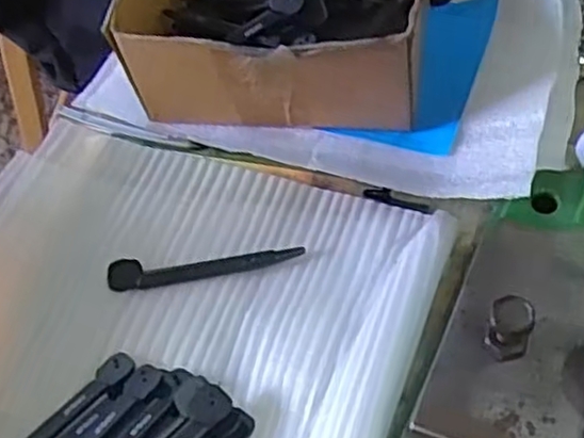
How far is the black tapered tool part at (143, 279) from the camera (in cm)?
39.7
